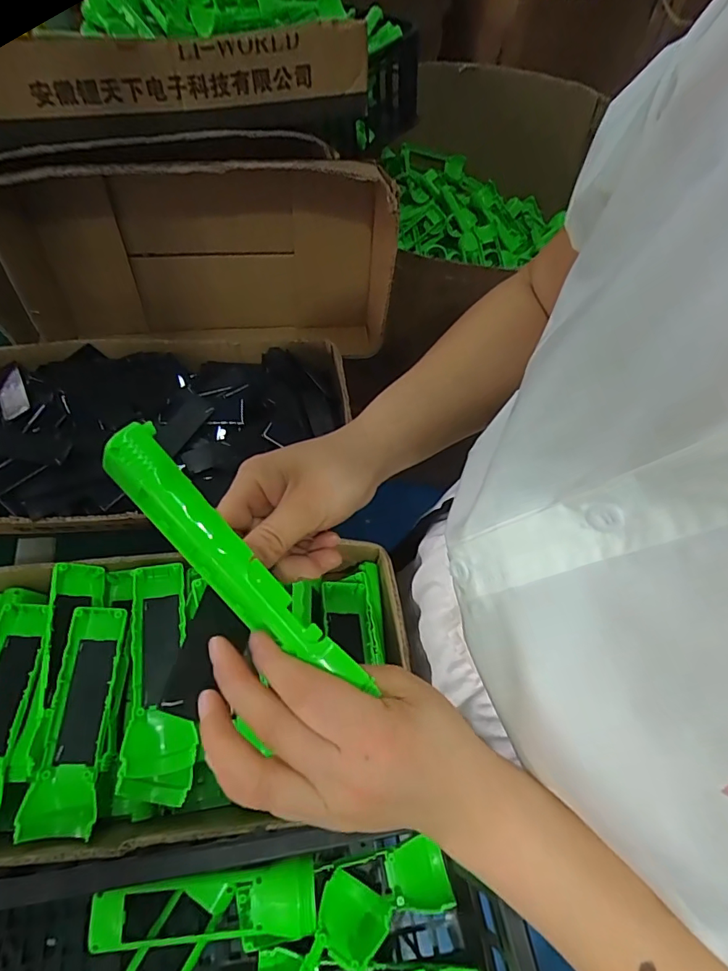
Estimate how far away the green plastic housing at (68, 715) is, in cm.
38.8
